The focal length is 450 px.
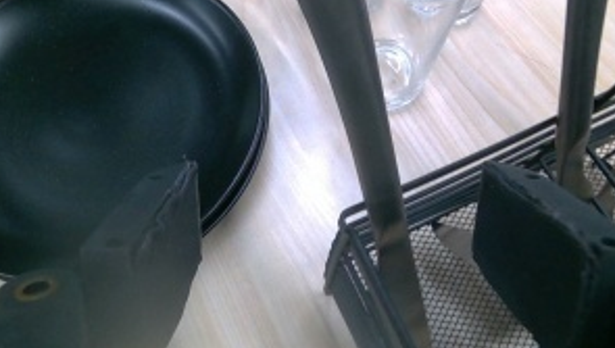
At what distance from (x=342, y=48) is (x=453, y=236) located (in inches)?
5.83

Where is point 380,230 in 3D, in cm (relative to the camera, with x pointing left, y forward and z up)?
(-2.3, 14.3, -1.8)

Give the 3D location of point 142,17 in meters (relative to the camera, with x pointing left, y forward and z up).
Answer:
(0.114, 0.308, 0.108)

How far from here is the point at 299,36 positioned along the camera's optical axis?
32.8cm

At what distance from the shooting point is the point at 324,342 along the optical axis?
251 millimetres

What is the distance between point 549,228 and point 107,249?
2.82 inches

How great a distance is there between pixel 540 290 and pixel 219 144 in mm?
214

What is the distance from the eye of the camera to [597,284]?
0.070 meters

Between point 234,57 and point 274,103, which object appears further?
point 274,103

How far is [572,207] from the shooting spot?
80 mm

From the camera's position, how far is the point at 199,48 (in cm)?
29.8

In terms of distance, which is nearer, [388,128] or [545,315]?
[545,315]

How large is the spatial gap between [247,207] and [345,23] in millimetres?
190

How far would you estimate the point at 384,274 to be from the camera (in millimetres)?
154

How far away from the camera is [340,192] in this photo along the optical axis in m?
0.284

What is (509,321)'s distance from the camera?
256mm

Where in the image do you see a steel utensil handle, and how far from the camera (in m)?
(353, 90), 0.113 m

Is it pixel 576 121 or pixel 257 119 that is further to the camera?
pixel 257 119
